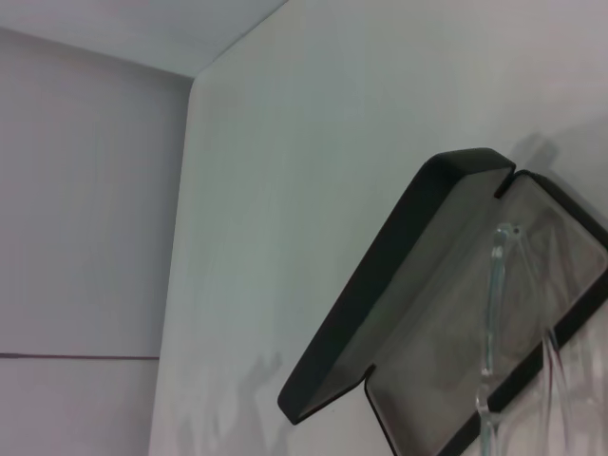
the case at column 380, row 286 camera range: 25.1 centimetres
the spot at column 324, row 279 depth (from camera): 42.3 centimetres
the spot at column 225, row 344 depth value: 55.4 centimetres
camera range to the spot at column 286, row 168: 49.9 centimetres
